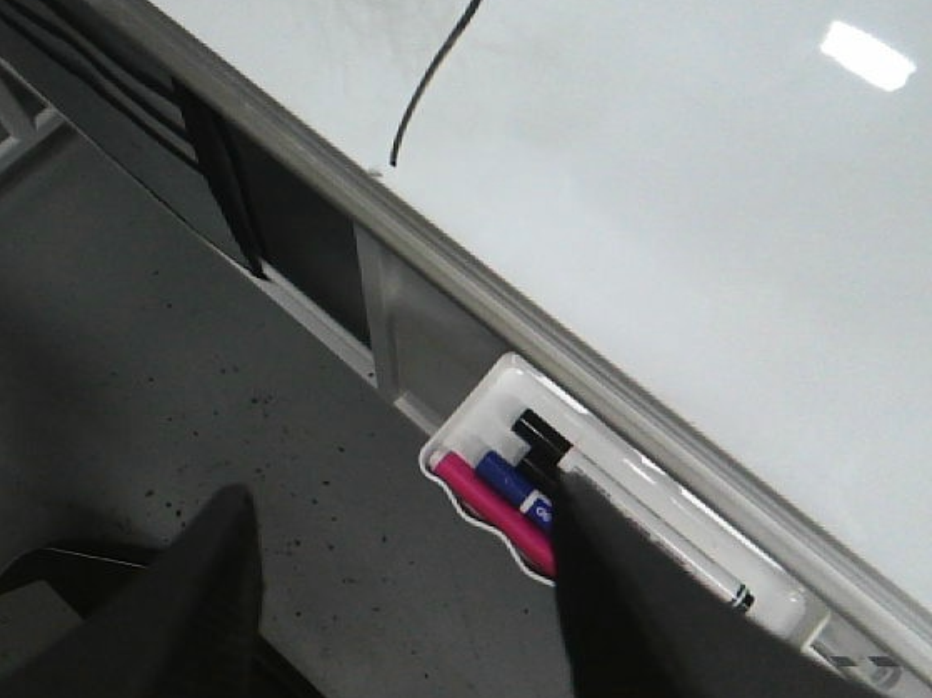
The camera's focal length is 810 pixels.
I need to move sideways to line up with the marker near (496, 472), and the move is 52 millimeters to the right.
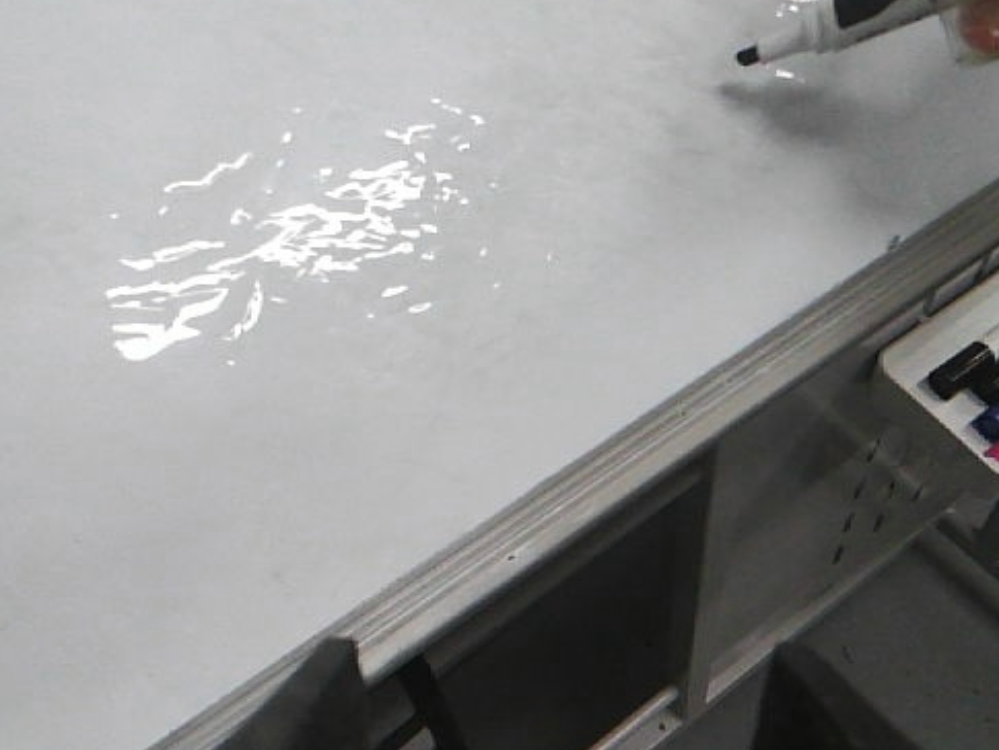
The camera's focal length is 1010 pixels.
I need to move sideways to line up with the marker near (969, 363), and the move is 205 millimeters to the right.
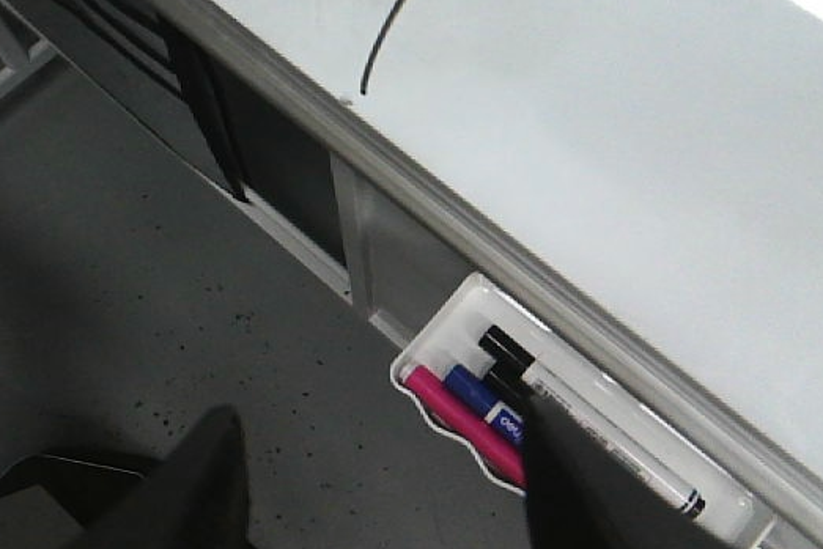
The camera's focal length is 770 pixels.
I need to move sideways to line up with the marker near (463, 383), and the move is 48 millimeters to the right.
